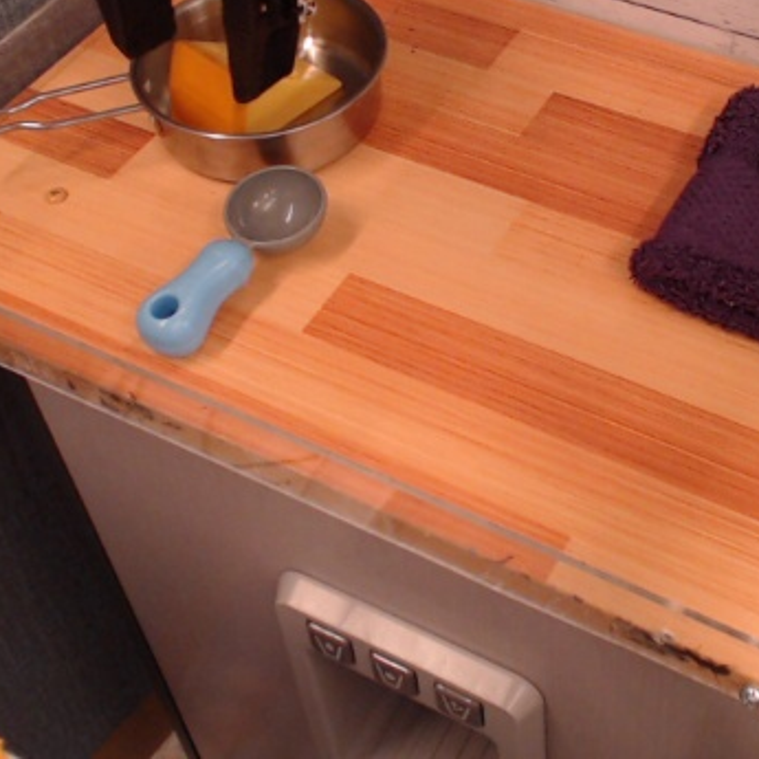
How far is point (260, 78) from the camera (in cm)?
48.0
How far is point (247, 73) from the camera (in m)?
0.477
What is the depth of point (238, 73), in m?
0.480
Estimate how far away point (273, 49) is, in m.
0.490
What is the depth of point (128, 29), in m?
0.502
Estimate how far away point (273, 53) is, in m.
0.491
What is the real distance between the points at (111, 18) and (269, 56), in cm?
6.3
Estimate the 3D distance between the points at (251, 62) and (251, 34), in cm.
1.3
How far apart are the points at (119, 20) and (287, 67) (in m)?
0.064
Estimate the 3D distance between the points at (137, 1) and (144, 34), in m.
0.015
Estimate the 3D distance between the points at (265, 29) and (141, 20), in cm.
7.0
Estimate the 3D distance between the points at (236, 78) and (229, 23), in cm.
2.4
